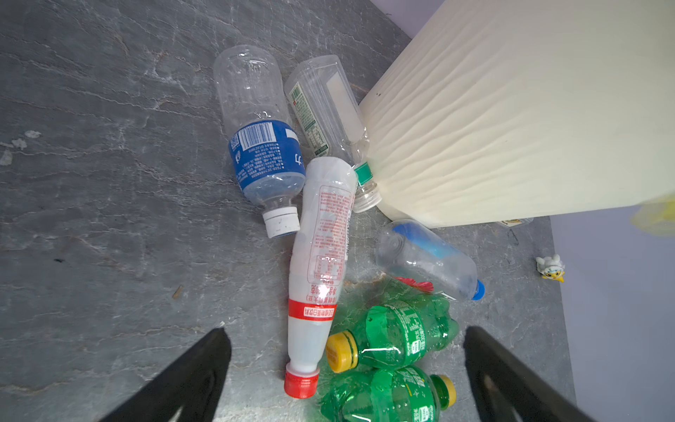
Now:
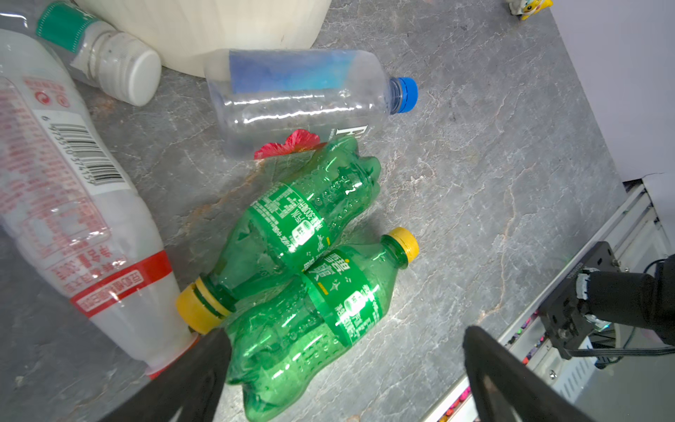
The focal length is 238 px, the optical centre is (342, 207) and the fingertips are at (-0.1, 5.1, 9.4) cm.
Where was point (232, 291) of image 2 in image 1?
[362, 354]
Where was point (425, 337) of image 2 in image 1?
out of view
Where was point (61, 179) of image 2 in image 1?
[342, 246]
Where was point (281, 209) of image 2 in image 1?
[411, 324]
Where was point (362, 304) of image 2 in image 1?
[427, 418]
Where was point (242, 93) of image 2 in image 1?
[416, 248]
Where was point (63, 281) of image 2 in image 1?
[311, 293]
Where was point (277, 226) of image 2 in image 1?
[407, 334]
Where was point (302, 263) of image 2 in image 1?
[403, 365]
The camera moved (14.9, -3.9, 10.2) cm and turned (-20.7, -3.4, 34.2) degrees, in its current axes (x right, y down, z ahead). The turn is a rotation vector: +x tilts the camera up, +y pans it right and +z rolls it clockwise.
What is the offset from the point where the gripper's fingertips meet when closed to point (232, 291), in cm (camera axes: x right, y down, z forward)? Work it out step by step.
Same point in image 1: (362, 354)
Lens distortion: small
Without the rotation = (362, 354) rotated by (20.7, 3.4, -34.2) degrees = (420, 224)
Disparity in x = 420 - 232 = 188 px
Pixels from centre = 420 - 342 = 78 px
Depth = (focal length * move right - pixels from centre * move ahead) / disparity = (238 * 14.9 - 78 * 10.2) / 188 = (3546.2 - 795.6) / 188 = 2750.6 / 188 = 14.6 cm
Right of the camera: about -6.8 cm
Down from the camera: about 4.8 cm
Offset = (right, down, depth) - fingertips = (-6.8, 4.8, 14.6) - (-0.1, 5.1, 9.4) = (-6.7, -0.3, 5.2) cm
Is that point where the fingertips would close? no
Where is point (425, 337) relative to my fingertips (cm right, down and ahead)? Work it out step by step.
Same point in image 1: out of view, so can't triangulate
Depth: about 24.2 cm
Right of the camera: about 8.5 cm
Down from the camera: about 12.3 cm
Offset = (right, down, depth) - fingertips = (8.5, 12.3, 24.2) - (-0.1, 5.1, 9.4) = (8.6, 7.2, 14.8) cm
Is that point where the fingertips would close? no
